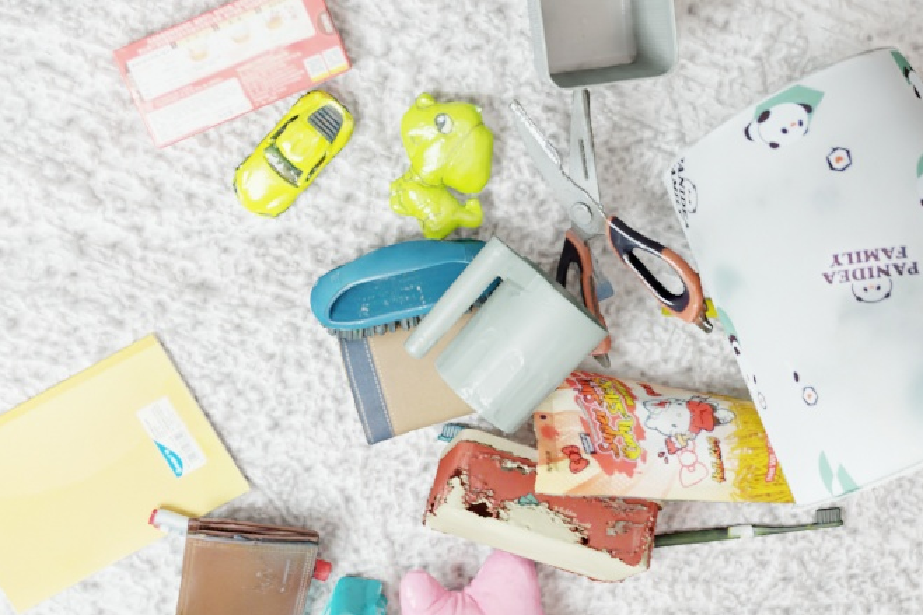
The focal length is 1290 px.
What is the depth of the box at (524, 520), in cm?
97.3
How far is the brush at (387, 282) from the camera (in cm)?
93.8
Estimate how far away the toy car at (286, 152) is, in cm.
93.3
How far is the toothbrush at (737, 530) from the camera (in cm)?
104.7
